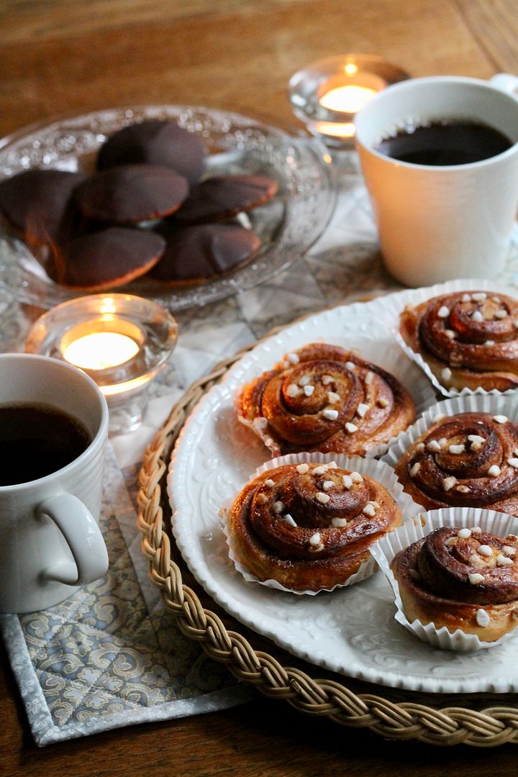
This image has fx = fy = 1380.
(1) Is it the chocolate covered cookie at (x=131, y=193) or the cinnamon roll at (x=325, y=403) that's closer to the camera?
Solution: The cinnamon roll.
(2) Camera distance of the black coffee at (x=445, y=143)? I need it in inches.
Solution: 29.8 inches.
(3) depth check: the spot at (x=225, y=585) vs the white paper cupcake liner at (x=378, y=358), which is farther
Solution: The white paper cupcake liner at (x=378, y=358).
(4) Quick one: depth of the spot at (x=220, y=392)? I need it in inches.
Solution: 26.7 inches.
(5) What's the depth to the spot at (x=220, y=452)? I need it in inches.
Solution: 25.9 inches.
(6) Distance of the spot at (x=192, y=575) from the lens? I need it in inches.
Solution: 23.7 inches.
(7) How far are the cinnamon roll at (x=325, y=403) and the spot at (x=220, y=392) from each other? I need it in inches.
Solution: 2.3 inches.
